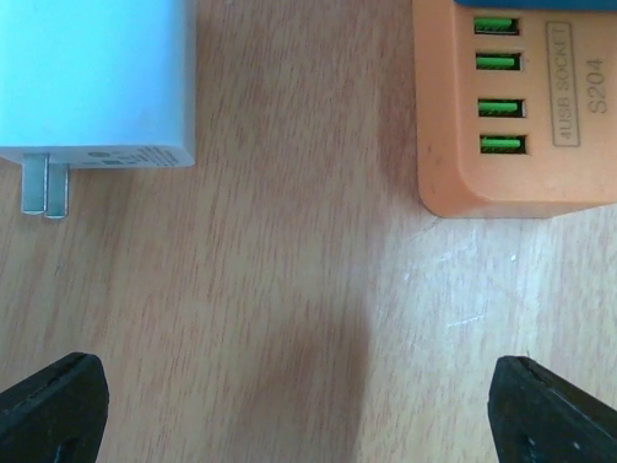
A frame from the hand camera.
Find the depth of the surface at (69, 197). ~141 millimetres
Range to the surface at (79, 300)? ~139 millimetres
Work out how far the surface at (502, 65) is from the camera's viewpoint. ~122 millimetres
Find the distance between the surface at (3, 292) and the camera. ~138 millimetres
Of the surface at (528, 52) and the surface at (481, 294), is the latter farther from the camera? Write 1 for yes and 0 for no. 1
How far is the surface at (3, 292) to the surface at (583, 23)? ~176 millimetres
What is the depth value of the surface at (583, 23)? ~123 millimetres
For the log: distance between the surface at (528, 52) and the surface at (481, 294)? ~70 millimetres
